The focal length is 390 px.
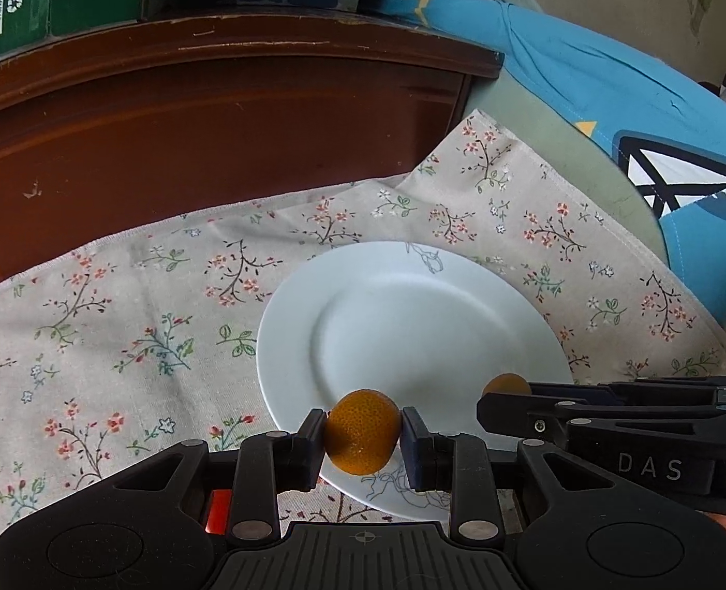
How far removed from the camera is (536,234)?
1.052ft

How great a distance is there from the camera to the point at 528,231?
326 millimetres

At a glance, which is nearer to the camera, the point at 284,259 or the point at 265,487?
the point at 265,487

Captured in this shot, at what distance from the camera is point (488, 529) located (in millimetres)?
58

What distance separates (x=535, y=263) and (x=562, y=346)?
86 millimetres

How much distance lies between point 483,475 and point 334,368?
0.15 meters

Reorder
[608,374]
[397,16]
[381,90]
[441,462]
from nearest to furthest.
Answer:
1. [441,462]
2. [608,374]
3. [381,90]
4. [397,16]

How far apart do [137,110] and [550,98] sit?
325 millimetres

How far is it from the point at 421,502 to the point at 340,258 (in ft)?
0.57

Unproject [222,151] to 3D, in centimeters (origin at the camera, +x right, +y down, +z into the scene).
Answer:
(-10.5, -11.0, 26.4)

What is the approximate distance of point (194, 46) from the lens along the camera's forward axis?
7.20 inches

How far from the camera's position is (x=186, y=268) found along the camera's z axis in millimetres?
249

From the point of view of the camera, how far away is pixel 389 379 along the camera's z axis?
0.729 ft

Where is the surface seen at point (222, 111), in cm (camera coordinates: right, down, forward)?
(-9.9, -13.2, 24.0)

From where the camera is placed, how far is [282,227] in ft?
1.02

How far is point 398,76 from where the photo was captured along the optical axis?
0.29 m

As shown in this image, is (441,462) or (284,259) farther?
(284,259)

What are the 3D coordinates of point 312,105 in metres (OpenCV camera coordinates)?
(-0.039, -0.149, 0.275)

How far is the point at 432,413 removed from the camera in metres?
0.21

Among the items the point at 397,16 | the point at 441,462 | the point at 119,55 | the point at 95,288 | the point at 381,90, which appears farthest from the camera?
the point at 397,16

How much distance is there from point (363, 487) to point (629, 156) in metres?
0.30

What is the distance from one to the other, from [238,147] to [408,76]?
15.4cm

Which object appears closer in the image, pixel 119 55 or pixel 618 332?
pixel 119 55
